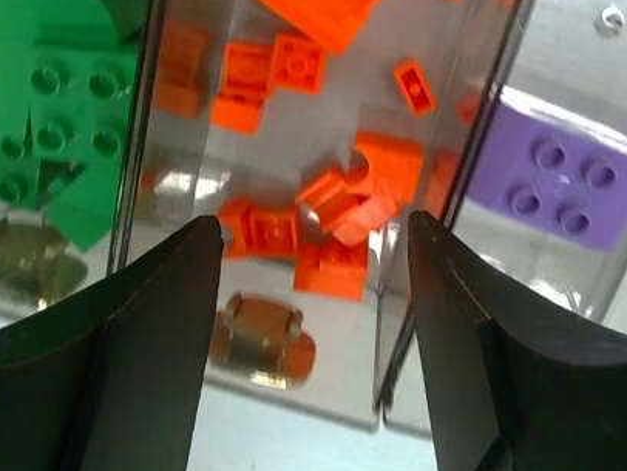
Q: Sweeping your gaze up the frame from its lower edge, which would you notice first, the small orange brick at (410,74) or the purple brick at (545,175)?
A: the purple brick
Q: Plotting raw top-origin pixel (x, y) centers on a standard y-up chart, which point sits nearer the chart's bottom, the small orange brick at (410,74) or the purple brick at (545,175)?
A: the small orange brick
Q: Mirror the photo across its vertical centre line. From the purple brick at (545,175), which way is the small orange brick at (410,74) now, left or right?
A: right
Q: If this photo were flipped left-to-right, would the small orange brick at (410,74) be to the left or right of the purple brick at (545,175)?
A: right
